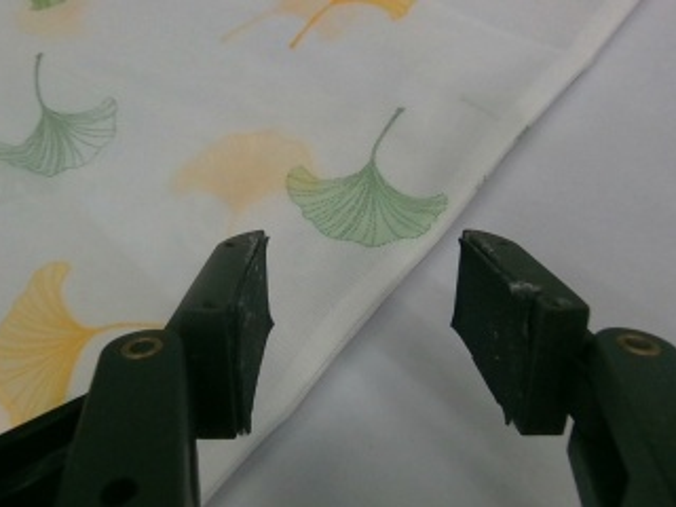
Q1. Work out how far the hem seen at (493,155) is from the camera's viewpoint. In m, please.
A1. 0.164

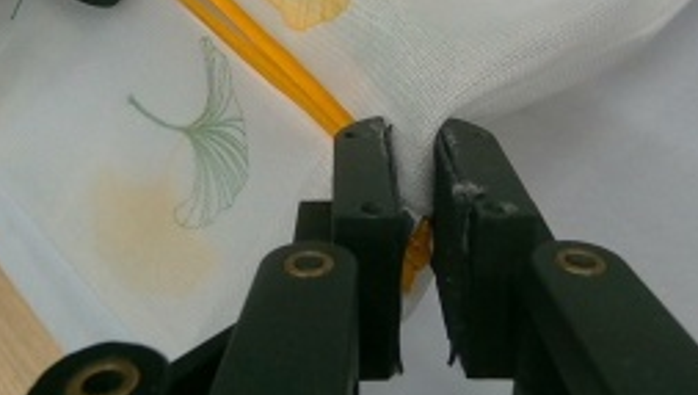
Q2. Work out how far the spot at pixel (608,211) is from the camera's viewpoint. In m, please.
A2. 0.150

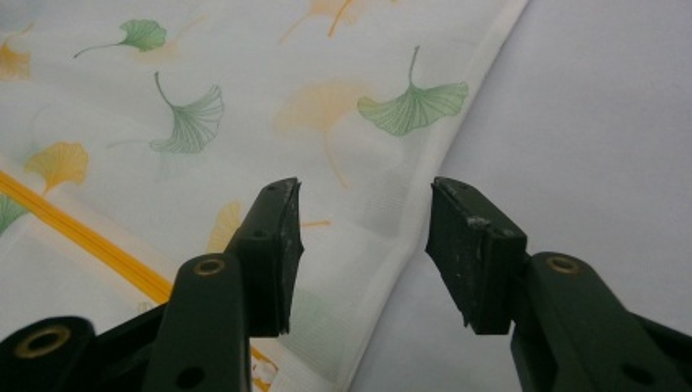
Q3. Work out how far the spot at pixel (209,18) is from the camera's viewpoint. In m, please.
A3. 0.254

